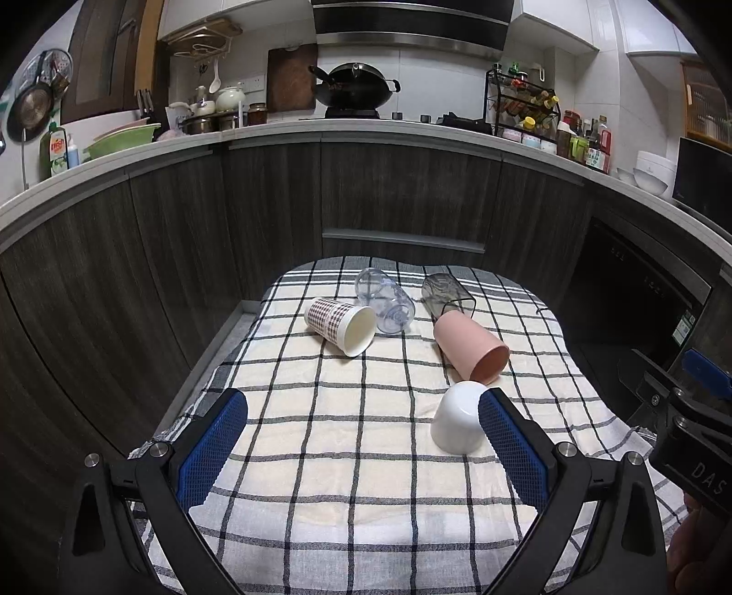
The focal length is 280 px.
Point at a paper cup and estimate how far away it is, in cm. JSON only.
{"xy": [341, 324], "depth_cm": 37.1}
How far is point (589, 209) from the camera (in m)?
0.748
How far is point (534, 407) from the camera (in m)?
0.324
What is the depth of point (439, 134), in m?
0.711
